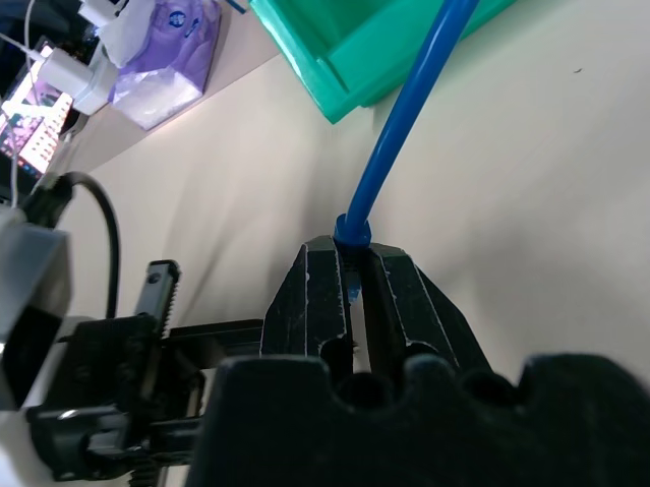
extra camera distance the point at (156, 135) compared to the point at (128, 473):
273 mm
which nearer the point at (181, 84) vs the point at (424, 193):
The point at (424, 193)
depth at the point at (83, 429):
118 mm
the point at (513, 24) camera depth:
179 mm
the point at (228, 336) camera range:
162 mm
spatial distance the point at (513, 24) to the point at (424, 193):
87 mm
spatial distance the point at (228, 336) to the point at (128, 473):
57 mm
